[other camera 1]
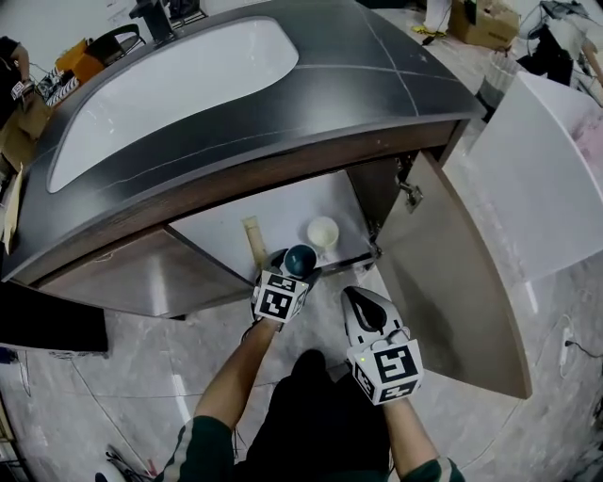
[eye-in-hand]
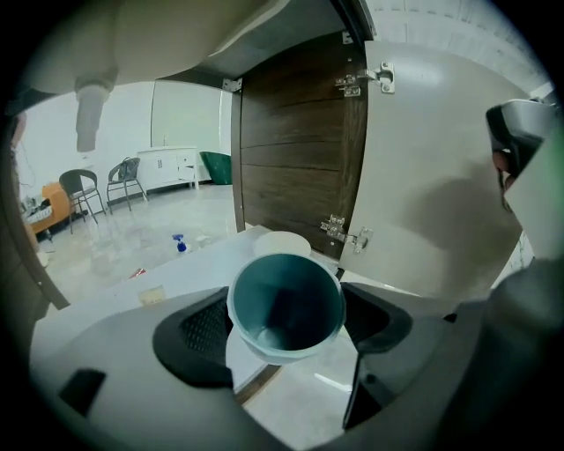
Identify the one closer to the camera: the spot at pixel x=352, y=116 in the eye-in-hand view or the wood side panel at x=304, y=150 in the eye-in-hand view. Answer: The nearer one is the spot at pixel x=352, y=116 in the eye-in-hand view.
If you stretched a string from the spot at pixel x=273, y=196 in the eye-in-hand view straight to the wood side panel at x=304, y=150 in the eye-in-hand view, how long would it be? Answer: My estimate is 15.6 cm.
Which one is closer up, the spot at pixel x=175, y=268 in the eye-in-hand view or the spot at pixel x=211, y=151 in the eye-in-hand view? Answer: The spot at pixel x=175, y=268 in the eye-in-hand view is in front.
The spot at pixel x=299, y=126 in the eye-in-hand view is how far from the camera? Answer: 25.5 cm from the camera.
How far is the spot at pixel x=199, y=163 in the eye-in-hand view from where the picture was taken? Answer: The spot at pixel x=199, y=163 in the eye-in-hand view sits about 247.5 cm away.
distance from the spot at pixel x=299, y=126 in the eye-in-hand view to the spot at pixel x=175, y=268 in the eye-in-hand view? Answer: Somewhere around 41.6 cm.
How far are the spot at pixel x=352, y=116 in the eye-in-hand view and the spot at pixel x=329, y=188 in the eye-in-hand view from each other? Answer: It comes to 14.1 cm.
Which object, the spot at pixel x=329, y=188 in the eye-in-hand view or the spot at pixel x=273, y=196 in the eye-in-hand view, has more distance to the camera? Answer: I'd go with the spot at pixel x=273, y=196 in the eye-in-hand view.
